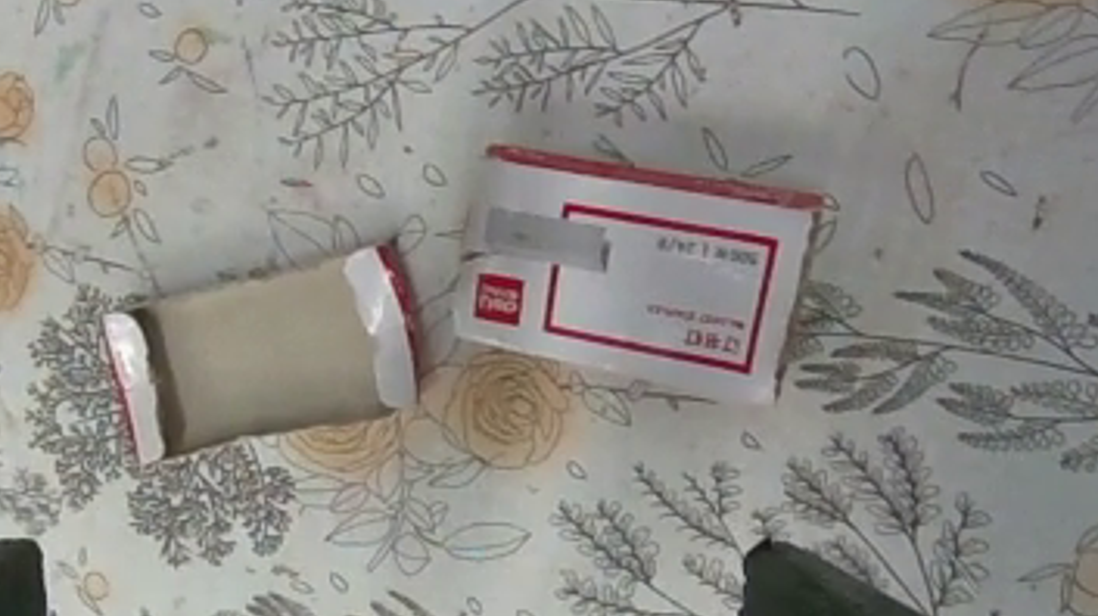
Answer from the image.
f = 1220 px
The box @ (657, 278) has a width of 40 mm.
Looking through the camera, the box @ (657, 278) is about 239 mm away.
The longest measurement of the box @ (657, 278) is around 65 mm.
